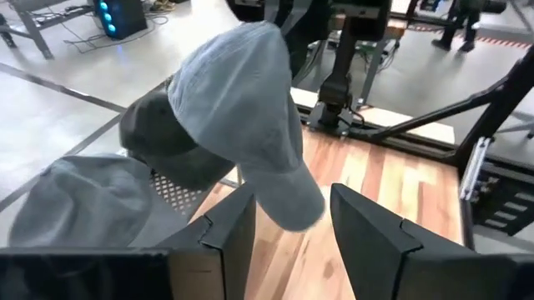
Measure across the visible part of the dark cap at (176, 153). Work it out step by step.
Actual size ≈ 19.0 cm
Edge pixels: (130, 105), (208, 187)
Apparent size = √((208 − 130)² + (187 − 105)²) = 113 px
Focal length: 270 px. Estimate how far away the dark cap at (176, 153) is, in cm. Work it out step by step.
Distance from the camera = focal length × actual size ÷ apparent size = 270 × 19.0 ÷ 113 = 45.4 cm
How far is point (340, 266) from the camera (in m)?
0.54
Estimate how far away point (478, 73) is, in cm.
286.6
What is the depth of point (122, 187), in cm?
40.9
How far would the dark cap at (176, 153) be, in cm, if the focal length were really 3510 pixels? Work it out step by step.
Distance from the camera = focal length × actual size ÷ apparent size = 3510 × 19.0 ÷ 113 = 590.2 cm
